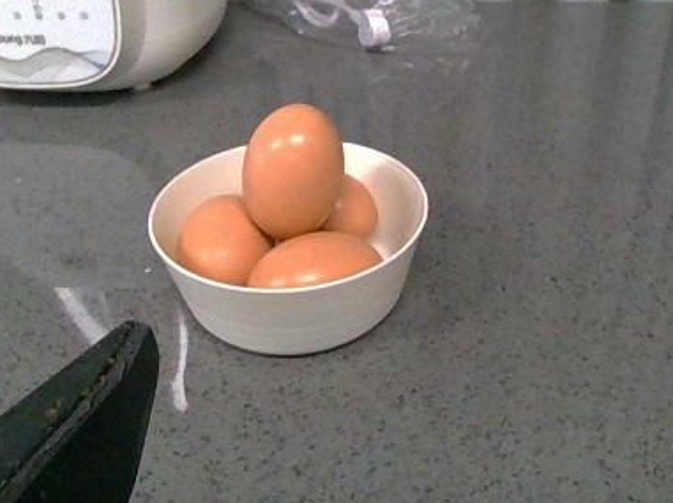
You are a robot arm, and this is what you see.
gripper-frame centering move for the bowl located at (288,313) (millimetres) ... 39 to the left and 101 down
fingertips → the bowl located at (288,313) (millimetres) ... 165
